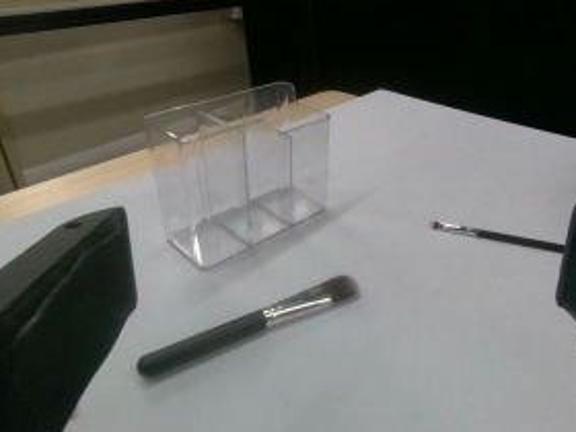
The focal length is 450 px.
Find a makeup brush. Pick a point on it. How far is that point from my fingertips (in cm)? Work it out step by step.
Where the fingertips would meet: pixel (341, 219), depth ≈ 11.2 cm
Makeup brush: pixel (334, 291), depth ≈ 28.9 cm
Forward = object depth - fingertip depth = 28.9 - 11.2 = 17.7 cm
Right of the fingertips ≈ 1.2 cm
Down from the fingertips ≈ 5.7 cm
Distance = √(forward² + right² + down²) = √(17.7² + 1.2² + 5.7²) = 18.6 cm
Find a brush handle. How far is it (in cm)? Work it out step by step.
Location: (214, 340)
Edges: (138, 370), (264, 320)
Span in pixels = √((264 - 138)² + (370 - 320)²) = 136 px
Real span ≈ 7.3 cm
Distance from the camera = focal length · real span / span in pixels = 450 · 7.3 / 136 = 24.2 cm
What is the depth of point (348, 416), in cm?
21.7
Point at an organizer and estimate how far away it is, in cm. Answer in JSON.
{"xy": [237, 145], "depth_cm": 28.9}
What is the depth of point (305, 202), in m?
0.36
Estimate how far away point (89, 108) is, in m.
1.48
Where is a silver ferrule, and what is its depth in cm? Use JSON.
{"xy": [307, 301], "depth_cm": 28.1}
